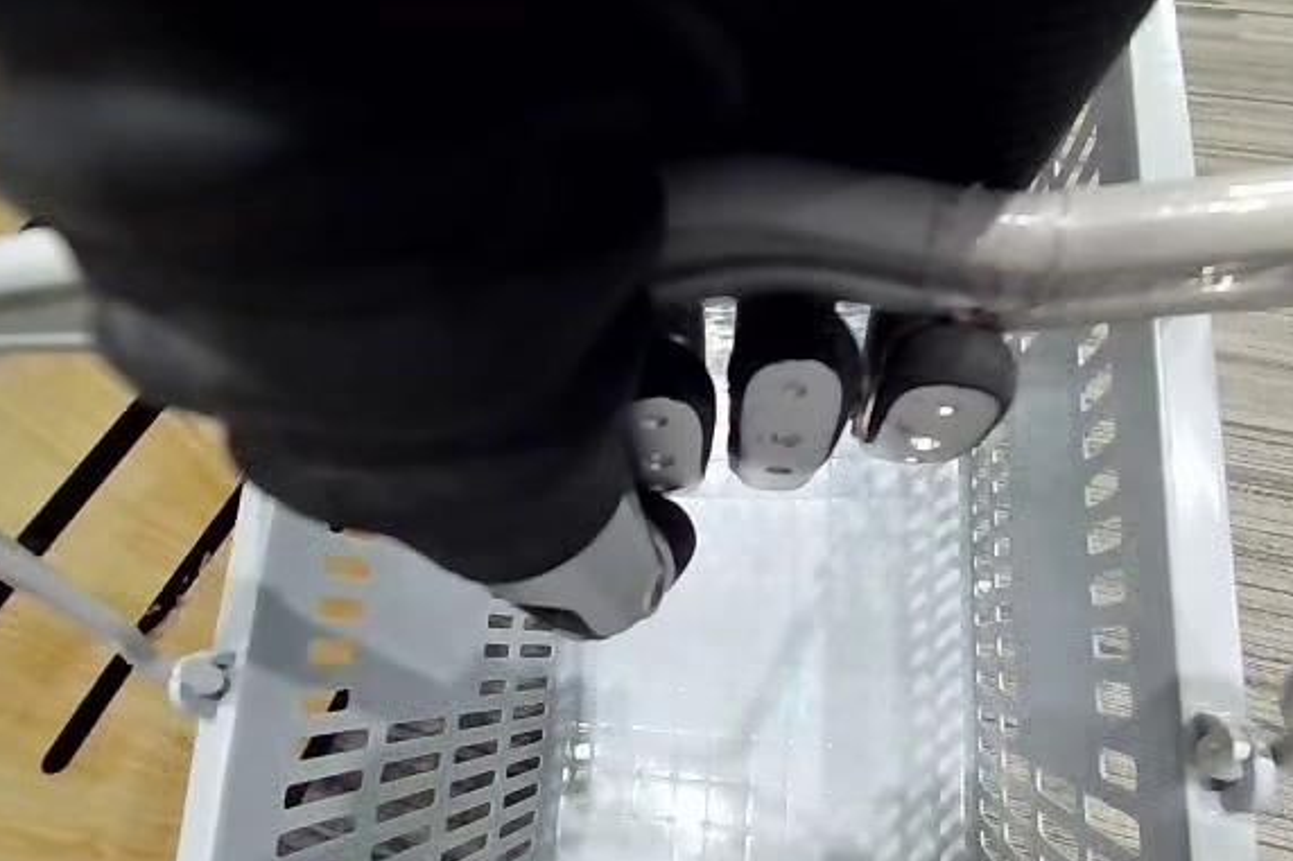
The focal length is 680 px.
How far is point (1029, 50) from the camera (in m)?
0.054
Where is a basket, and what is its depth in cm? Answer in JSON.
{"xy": [878, 783], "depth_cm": 33.3}
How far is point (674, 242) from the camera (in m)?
0.065
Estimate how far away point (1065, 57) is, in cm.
5.5
